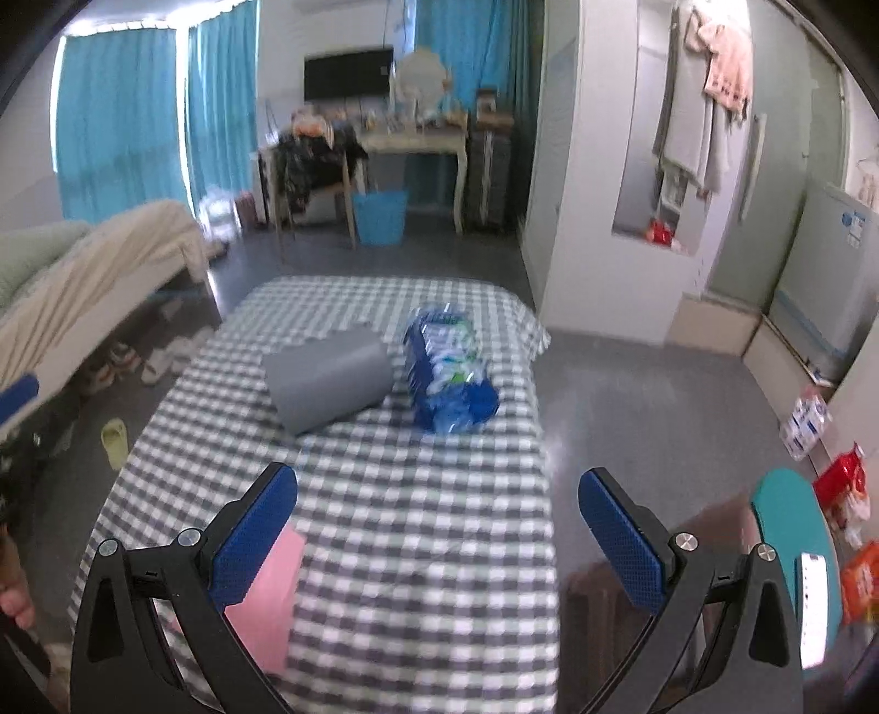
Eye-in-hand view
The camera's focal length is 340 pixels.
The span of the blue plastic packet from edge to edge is 6.2 centimeters.
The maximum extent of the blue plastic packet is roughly 11.4 centimeters.
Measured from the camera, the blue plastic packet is 24.4 centimeters away.
